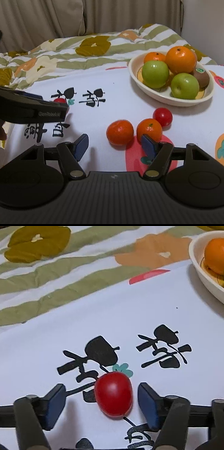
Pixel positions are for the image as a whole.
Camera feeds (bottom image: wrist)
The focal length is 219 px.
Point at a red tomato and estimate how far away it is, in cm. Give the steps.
Pixel: (113, 394)
Edge pixels: (110, 372), (117, 418)
Span in the image = √((117 − 110)² + (418 − 372)²) = 47 px
Actual span ≈ 3.7 cm
Distance from the camera = focal length × actual span / span in the image = 219 × 3.7 / 47 = 17.2 cm
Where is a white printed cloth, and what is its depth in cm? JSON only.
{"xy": [163, 317], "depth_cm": 22.9}
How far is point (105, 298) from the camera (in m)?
0.260
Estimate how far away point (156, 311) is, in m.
0.236
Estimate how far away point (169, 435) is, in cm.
7.0
